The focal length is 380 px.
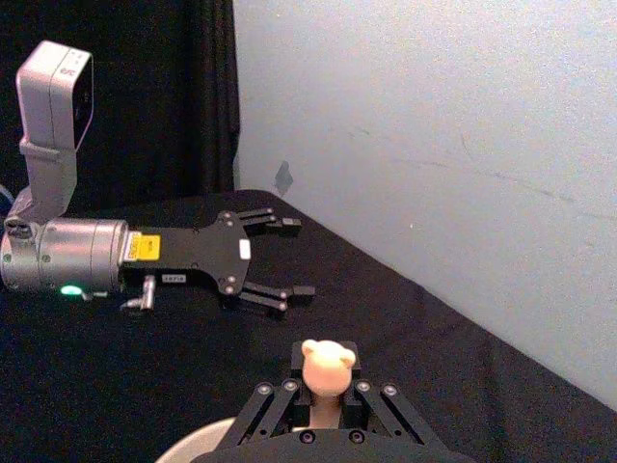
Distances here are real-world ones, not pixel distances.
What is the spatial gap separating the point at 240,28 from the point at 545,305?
77.5 centimetres

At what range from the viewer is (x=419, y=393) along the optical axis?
35.7cm

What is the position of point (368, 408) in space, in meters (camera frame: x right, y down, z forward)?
(0.022, 0.061, 0.131)

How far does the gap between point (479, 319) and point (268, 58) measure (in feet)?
1.988

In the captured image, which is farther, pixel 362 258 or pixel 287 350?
pixel 362 258

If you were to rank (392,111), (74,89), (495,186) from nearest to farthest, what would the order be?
(74,89)
(495,186)
(392,111)

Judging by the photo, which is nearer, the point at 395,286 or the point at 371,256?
the point at 395,286

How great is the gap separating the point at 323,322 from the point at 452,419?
0.547ft

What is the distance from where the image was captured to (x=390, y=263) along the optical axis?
0.579 meters

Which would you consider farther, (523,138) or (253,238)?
(253,238)

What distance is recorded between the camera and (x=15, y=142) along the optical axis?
72.1cm

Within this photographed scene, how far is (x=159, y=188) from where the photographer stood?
0.903 meters

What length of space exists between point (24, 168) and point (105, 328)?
0.530 metres

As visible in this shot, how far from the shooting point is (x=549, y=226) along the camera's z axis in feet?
1.247

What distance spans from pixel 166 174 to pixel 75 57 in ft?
2.429

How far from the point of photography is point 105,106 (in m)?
0.781

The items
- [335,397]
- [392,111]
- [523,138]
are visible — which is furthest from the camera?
[392,111]

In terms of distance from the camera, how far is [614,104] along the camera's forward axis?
319mm

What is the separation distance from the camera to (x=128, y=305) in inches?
10.81

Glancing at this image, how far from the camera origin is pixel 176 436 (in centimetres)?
29.9

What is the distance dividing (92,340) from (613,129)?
0.526 m

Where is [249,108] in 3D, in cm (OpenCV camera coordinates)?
(-12.8, -27.7, 85.3)

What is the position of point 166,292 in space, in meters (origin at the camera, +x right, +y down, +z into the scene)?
(-0.174, 0.076, 0.471)
